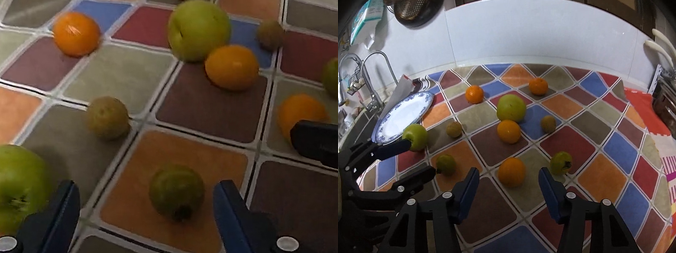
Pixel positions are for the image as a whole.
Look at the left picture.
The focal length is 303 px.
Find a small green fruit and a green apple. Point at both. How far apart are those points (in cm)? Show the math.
Small green fruit: pixel (176, 192), depth ~ 14.1 cm
Green apple: pixel (7, 187), depth ~ 13.1 cm
Gap across the image ~ 8.1 cm
Depth gap = 14.1 - 13.1 = 1.0 cm
Distance = sqrt(gap across the image**2 + depth gap**2) = sqrt(8.1**2 + 1.0**2) = 8.2 cm
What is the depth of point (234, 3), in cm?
30.4
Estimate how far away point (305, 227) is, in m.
0.141
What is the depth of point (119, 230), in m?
0.152
